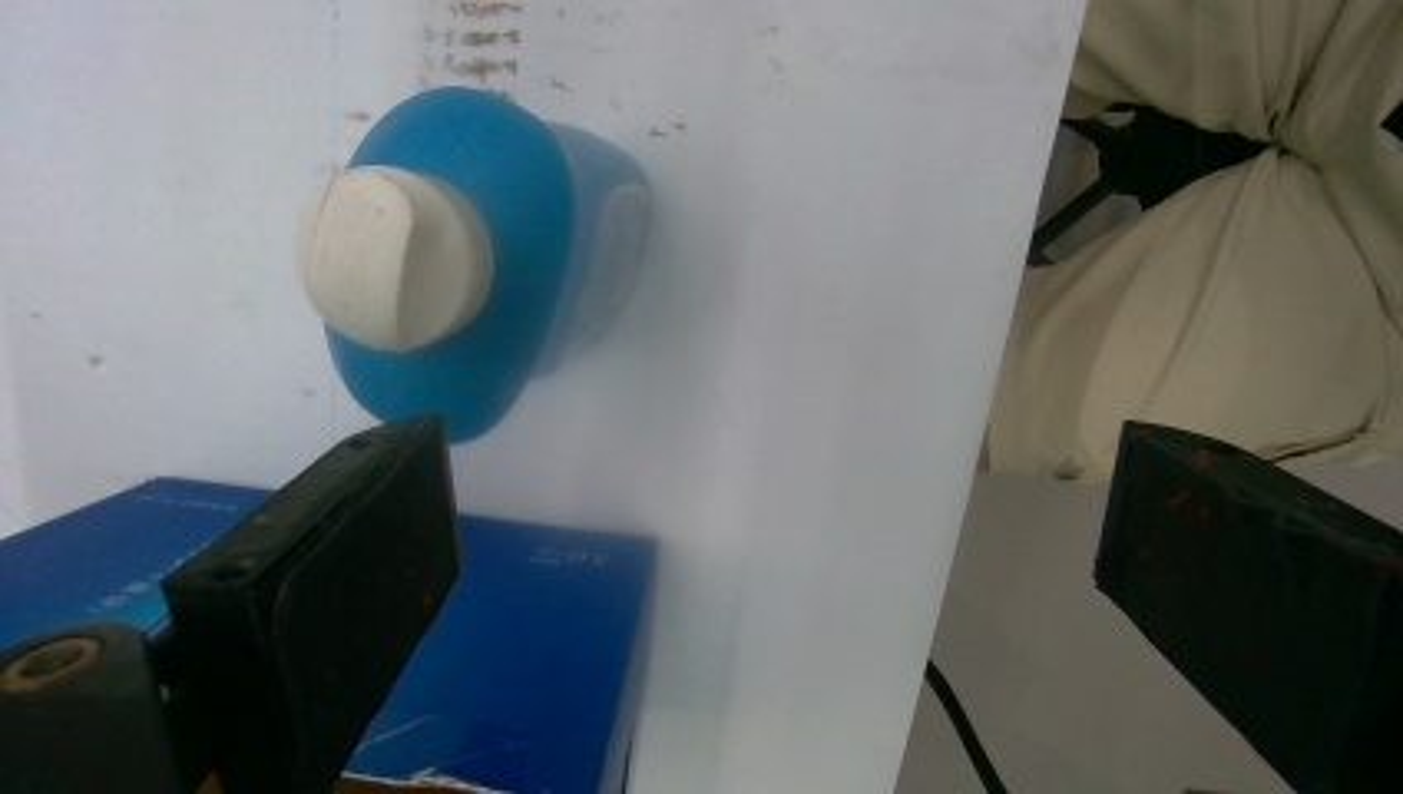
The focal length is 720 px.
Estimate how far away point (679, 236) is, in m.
0.320
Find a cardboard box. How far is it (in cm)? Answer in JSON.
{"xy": [507, 712], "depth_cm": 21.1}
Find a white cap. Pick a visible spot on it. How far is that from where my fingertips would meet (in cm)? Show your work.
Where the fingertips would meet: pixel (763, 446), depth: about 11.4 cm
White cap: pixel (392, 233), depth: about 12.1 cm
Forward = object depth - fingertip depth = 12.1 - 11.4 = 0.7 cm
Right of the fingertips: about -6.2 cm
Down from the fingertips: about -3.5 cm
Straight-line distance = sqrt(forward^2 + right^2 + down^2) = sqrt(0.7^2 + (-6.2)^2 + (-3.5)^2) = 7.2 cm
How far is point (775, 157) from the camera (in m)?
0.313
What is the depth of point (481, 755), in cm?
19.3
